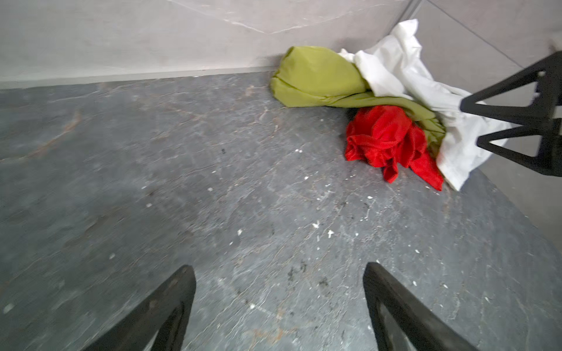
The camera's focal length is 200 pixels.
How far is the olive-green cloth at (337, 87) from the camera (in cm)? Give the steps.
Actual size ≈ 34.7 cm
Opposite edges: (279, 67), (440, 123)
Size in the image = √((440 − 279)² + (123 − 67)²) = 170 px
Depth = focal length × actual size / size in the image = 200 × 34.7 / 170 = 40.8 cm
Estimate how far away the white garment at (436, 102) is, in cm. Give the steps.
Actual size ≈ 31.4 cm
Opposite edges: (382, 39), (485, 160)
Size in the image = √((485 − 382)² + (160 − 39)²) = 159 px
Depth = focal length × actual size / size in the image = 200 × 31.4 / 159 = 39.5 cm
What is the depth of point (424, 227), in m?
0.350
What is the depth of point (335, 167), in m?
0.365
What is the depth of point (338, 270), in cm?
26.8
